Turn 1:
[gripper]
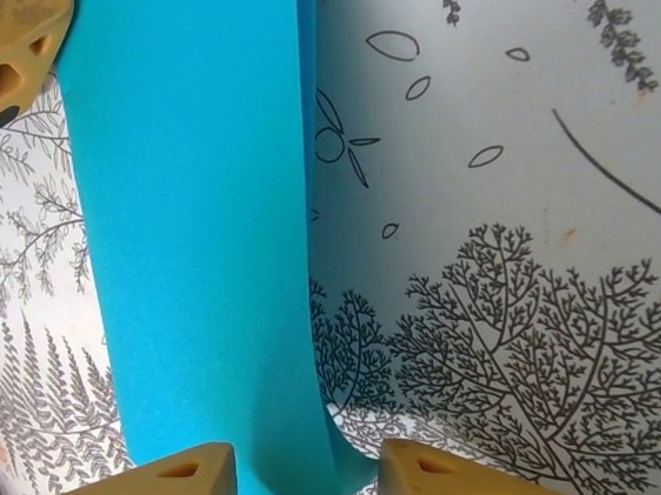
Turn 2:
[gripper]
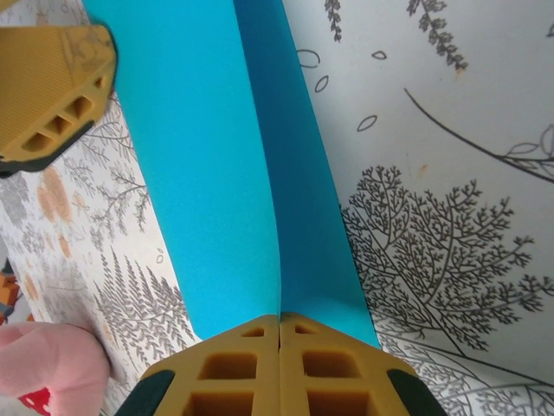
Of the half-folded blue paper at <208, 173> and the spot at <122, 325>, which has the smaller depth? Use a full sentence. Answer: Between the half-folded blue paper at <208, 173> and the spot at <122, 325>, the one that comes first in depth is the half-folded blue paper at <208, 173>.
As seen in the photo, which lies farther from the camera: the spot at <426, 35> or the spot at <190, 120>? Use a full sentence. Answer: Between the spot at <190, 120> and the spot at <426, 35>, the one that lies farther from the camera is the spot at <190, 120>.
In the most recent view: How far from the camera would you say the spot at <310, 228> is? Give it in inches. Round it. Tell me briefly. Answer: The spot at <310, 228> is at a depth of 4 in.
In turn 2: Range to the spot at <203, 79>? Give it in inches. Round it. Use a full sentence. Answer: The range from the camera to the spot at <203, 79> is 4 in.
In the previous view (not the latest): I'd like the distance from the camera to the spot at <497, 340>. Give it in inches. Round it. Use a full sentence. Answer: From the lens, the spot at <497, 340> is about 4 in away.
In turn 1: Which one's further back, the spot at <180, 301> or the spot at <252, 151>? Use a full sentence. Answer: Depth comparison of the spot at <180, 301> and the spot at <252, 151>: the farther is the spot at <180, 301>.
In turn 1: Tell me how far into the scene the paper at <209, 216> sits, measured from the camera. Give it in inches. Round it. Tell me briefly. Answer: The depth at the paper at <209, 216> is 5 in.
